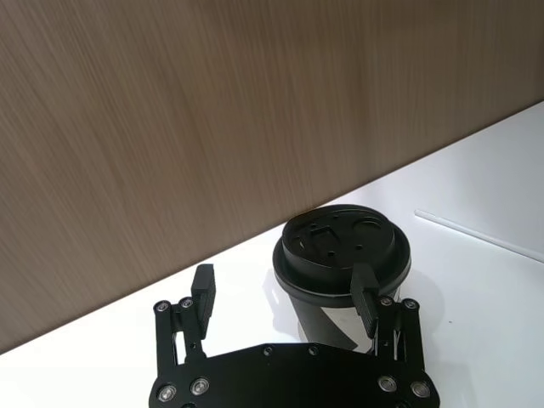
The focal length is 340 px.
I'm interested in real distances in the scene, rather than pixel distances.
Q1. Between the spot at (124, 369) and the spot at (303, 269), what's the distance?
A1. 23 centimeters

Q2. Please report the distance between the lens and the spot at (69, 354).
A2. 34 centimeters

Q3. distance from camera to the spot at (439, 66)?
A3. 41 centimeters

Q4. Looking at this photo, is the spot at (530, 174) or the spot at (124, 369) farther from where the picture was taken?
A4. The spot at (530, 174)

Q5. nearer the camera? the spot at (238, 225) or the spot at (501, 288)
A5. The spot at (501, 288)

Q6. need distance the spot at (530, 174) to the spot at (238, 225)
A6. 37 centimeters

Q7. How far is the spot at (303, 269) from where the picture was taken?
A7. 19 centimeters

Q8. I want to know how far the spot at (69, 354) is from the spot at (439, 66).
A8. 53 centimeters

